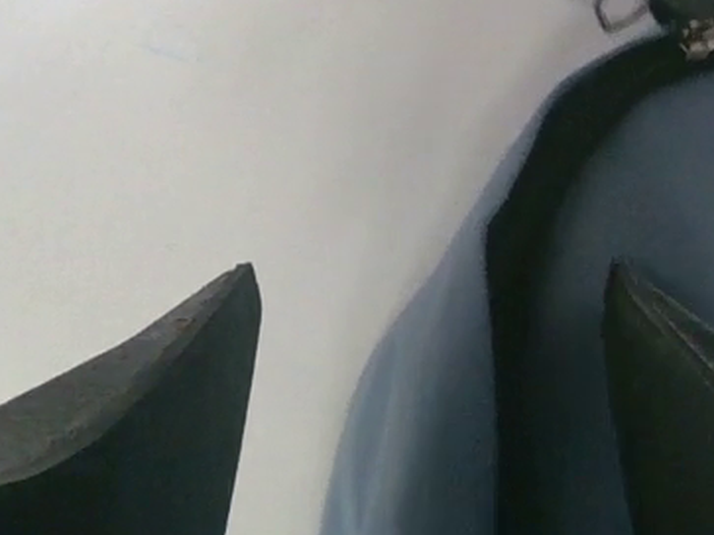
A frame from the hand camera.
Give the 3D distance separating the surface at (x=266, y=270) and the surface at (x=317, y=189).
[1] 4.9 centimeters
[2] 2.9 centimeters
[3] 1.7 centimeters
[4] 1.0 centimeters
2
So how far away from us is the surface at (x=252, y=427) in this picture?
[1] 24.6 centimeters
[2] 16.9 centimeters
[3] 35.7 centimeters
1
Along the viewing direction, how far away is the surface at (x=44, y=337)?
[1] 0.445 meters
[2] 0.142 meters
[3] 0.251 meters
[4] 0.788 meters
3
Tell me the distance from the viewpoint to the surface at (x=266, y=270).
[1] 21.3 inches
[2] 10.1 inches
2
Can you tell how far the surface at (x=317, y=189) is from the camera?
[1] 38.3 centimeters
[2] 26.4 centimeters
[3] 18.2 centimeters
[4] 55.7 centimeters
2
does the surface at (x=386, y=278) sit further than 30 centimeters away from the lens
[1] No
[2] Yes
1
